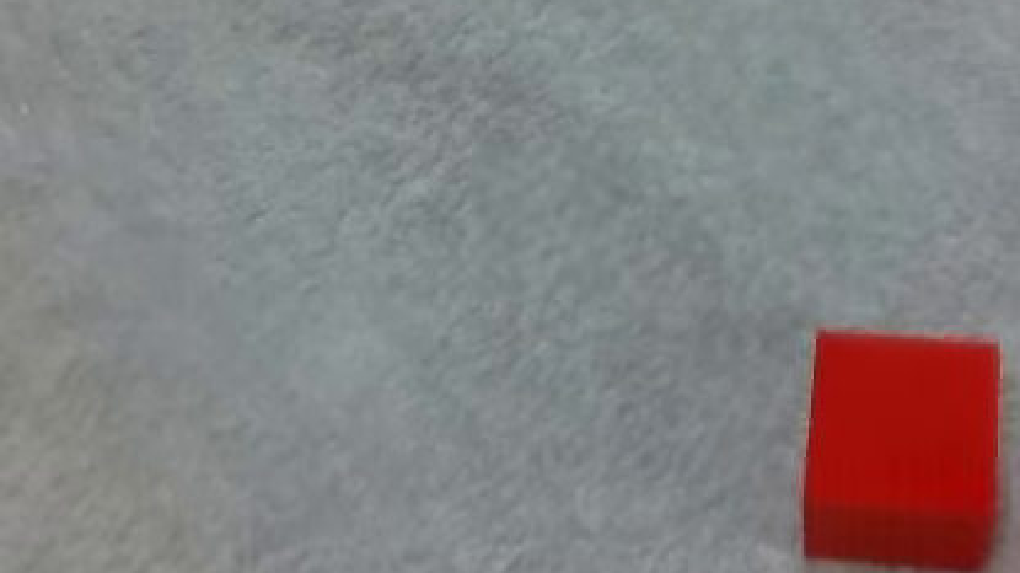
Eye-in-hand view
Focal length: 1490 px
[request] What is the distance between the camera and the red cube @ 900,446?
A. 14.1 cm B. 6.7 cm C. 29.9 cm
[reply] C.
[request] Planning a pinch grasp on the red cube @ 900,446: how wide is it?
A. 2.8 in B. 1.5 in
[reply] B.
